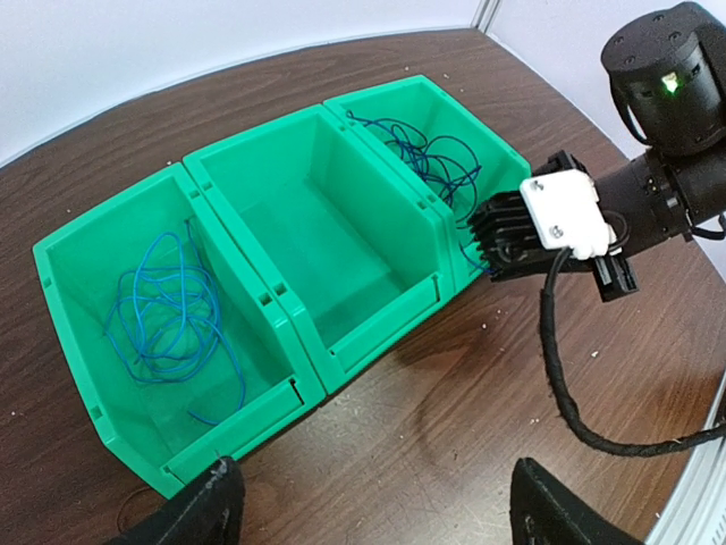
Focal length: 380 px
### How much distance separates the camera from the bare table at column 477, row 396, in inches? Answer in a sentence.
The bare table at column 477, row 396 sits 11.1 inches from the camera.

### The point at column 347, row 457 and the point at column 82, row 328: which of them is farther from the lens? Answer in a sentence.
Given the point at column 347, row 457 and the point at column 82, row 328, the farther one from the lens is the point at column 347, row 457.

